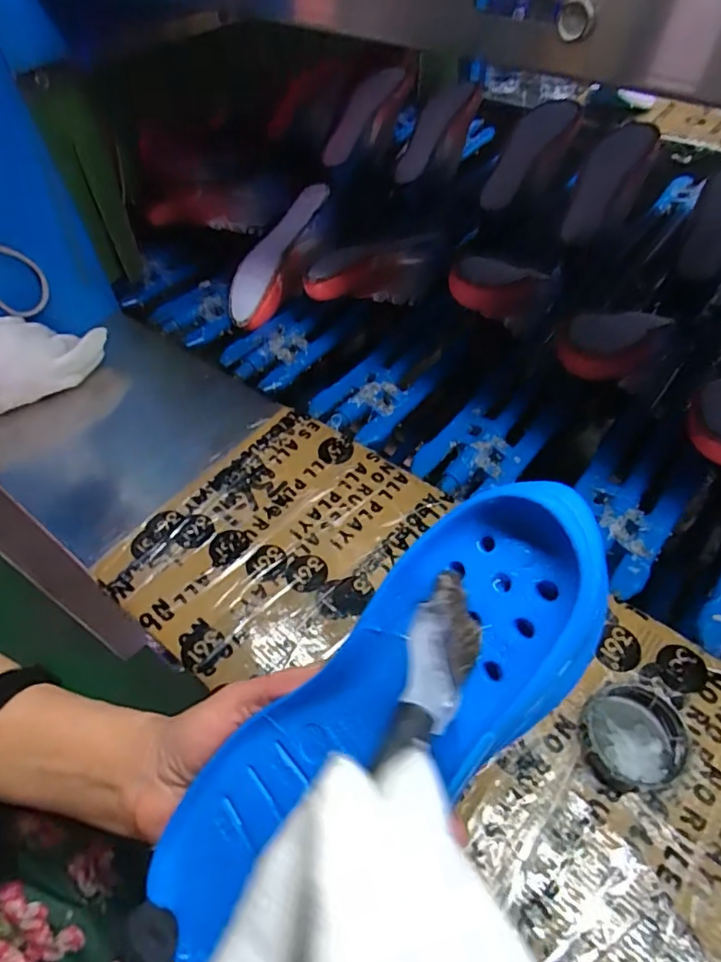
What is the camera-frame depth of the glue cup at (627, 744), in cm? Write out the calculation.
Edges: (580, 737), (688, 737)
Physical span parallel to the image plane ~ 6.9 cm
Span in pixels = 688 - 580 = 108 px
Focal length ~ 550 px
Depth = focal length * physical span / span in pixels = 550 * 6.9 / 108 = 35.1 cm
